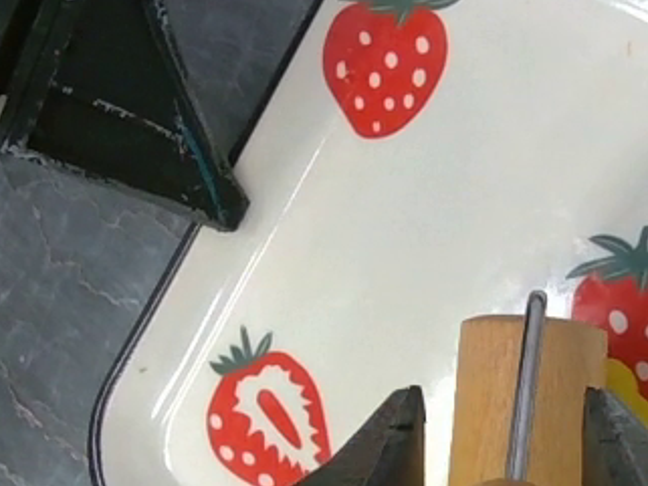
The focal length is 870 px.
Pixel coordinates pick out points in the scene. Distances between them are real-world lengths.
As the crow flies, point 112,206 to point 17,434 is 9.8 centimetres.
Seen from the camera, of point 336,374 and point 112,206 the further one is point 112,206.
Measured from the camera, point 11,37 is 27.3 centimetres away.
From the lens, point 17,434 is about 37.5 centimetres away.
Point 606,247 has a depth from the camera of 27.2 centimetres.
